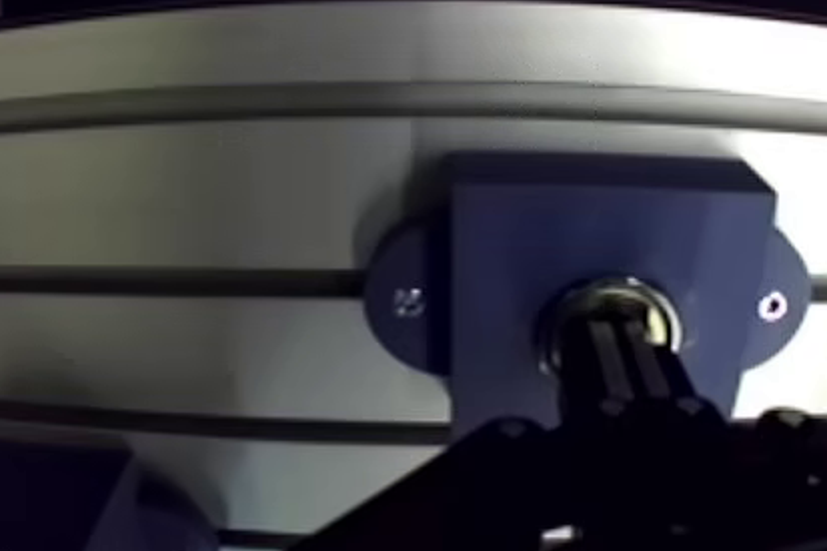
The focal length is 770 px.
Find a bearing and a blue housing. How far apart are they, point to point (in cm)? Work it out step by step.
Bearing: pixel (611, 299), depth ~ 17.3 cm
Blue housing: pixel (605, 215), depth ~ 16.7 cm
Gap in the image plane ~ 1.9 cm
Depth gap = 17.3 - 16.7 = 0.6 cm
Straight-line distance = sqrt(gap in the image plane**2 + depth gap**2) = sqrt(1.9**2 + 0.6**2) = 2.0 cm
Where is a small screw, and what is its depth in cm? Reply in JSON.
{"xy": [411, 301], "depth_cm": 19.3}
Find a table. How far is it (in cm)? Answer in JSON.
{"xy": [135, 175], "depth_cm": 18.6}
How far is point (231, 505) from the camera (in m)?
0.240
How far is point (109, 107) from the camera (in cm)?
18.3
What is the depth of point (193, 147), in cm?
18.4
